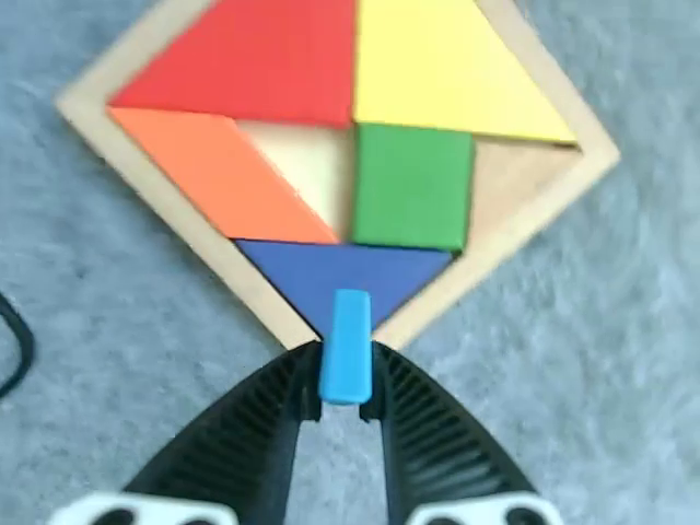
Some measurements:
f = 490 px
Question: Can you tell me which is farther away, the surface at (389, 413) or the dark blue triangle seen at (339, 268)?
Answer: dark blue triangle seen at (339, 268)

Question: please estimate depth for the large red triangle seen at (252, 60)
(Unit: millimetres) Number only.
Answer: 140

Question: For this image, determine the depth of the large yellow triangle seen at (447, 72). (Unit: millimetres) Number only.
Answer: 144

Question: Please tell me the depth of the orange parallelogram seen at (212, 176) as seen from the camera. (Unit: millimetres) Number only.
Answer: 145

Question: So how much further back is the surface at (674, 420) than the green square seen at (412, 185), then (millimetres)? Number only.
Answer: 29

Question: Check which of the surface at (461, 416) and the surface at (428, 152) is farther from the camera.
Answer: surface at (428, 152)

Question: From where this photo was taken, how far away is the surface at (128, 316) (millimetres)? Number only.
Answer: 156

